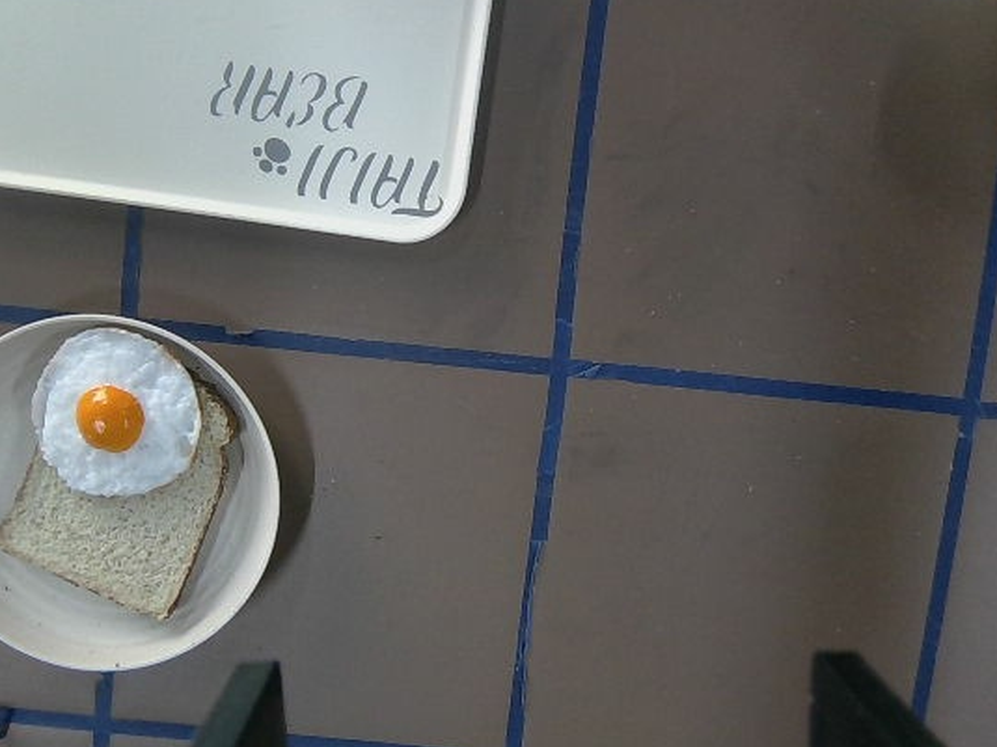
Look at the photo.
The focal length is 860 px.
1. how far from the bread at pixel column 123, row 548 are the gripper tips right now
My estimate: 15.2 in.
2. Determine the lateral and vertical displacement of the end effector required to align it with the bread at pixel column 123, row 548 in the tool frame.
The gripper should go 8.3 in to the left and 2.9 in down.
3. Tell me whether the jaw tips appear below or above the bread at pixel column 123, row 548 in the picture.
The jaw tips appear below the bread at pixel column 123, row 548 in the picture.
